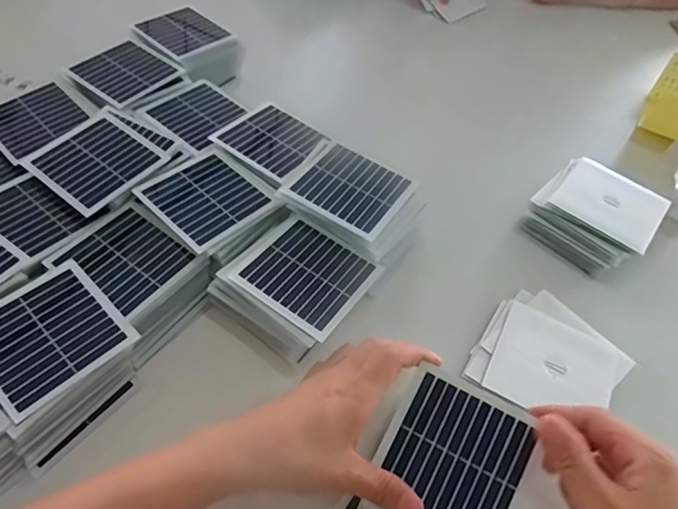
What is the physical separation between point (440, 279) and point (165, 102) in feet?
1.079

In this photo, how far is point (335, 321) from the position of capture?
371mm

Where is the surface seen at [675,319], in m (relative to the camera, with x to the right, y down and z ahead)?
(0.344, 0.068, 0.538)

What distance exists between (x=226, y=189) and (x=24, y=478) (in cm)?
28.3

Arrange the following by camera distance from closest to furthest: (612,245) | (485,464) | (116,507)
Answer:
(116,507) → (485,464) → (612,245)

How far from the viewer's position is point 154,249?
1.455ft

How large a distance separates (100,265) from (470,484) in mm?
325

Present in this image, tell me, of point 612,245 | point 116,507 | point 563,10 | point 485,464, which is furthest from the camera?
point 563,10

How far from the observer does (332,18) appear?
2.493 ft

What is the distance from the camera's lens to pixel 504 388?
0.389m

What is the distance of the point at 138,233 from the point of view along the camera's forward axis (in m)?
0.429

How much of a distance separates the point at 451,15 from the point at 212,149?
0.482 m

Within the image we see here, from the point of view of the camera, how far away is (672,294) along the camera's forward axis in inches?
21.35

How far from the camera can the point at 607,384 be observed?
0.401 m

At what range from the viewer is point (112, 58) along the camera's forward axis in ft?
1.746

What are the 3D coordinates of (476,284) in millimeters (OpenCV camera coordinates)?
(125, 28, 471)

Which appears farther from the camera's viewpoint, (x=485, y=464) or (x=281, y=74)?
(x=281, y=74)

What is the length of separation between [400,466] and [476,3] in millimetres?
719

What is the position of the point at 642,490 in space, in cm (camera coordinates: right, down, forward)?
(16.2, 12.7, 27.6)

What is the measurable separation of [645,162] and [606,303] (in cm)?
17.8

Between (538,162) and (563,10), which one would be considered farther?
(563,10)

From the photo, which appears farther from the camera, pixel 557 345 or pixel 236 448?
pixel 557 345

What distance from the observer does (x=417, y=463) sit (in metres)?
0.322
